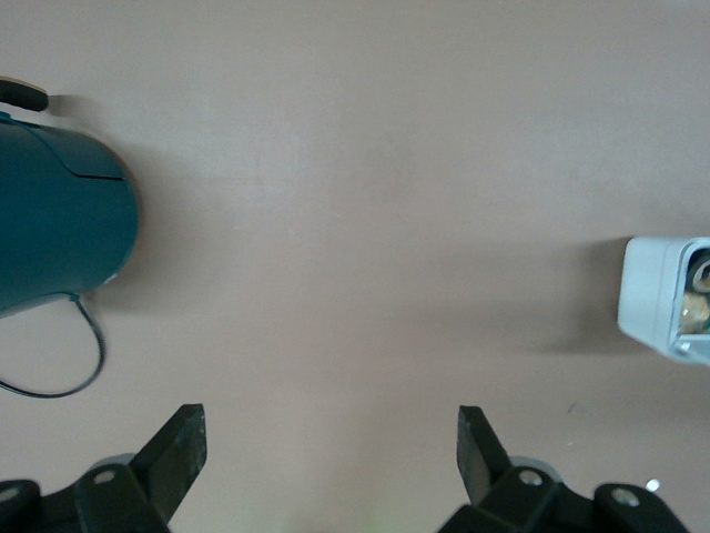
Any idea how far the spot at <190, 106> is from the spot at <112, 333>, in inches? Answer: Somewhere around 14 in.
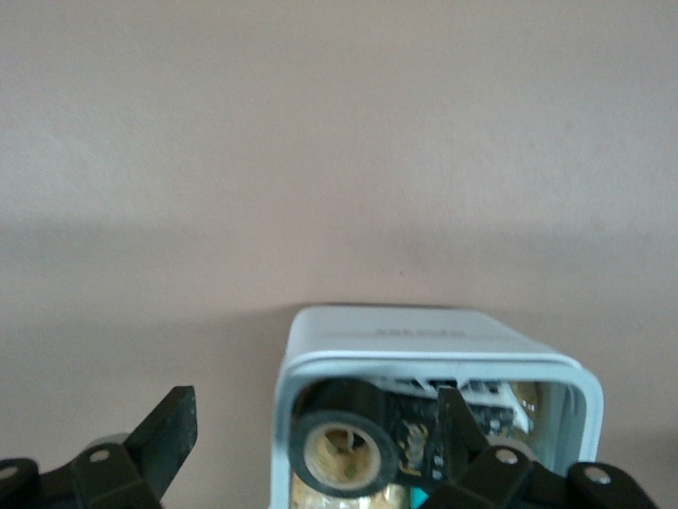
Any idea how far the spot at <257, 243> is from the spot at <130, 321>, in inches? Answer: Somewhere around 4 in.
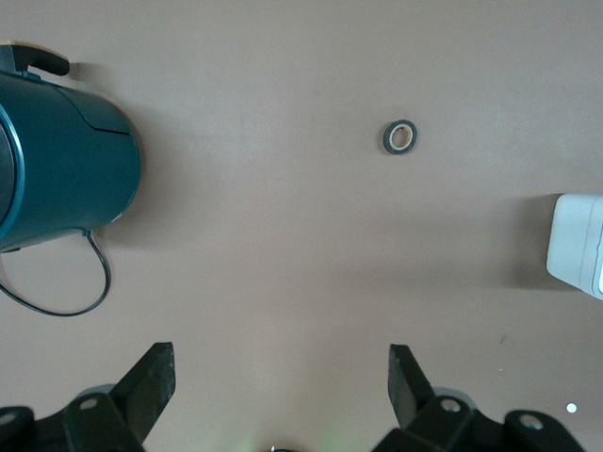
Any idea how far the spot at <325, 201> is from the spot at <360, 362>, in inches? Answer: Somewhere around 12 in.
